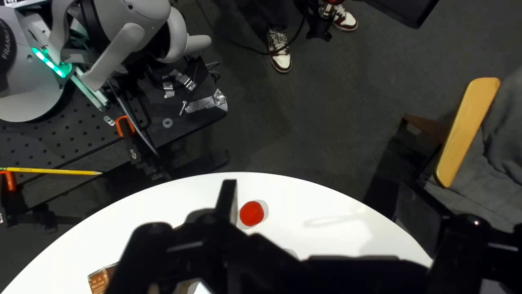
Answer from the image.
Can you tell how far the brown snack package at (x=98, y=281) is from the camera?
The depth is 504 millimeters.
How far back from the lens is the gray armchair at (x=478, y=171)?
Around 952 millimeters.
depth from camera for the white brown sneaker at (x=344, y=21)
Somewhere near 1506 millimeters.
